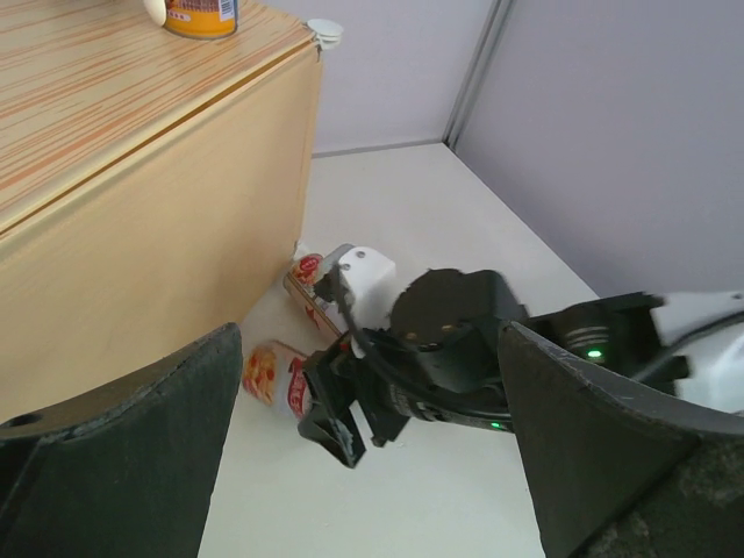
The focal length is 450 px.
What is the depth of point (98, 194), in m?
0.243
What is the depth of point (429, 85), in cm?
89.4
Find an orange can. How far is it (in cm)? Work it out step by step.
Position in the image: (192, 18)
Edge pixels: (166, 19), (236, 19)
Apparent size = 236 - 166 = 70 px
True size ≈ 5.6 cm
Distance from the camera = focal length × true size / apparent size = 450 × 5.6 / 70 = 36.0 cm
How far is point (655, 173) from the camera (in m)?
0.686
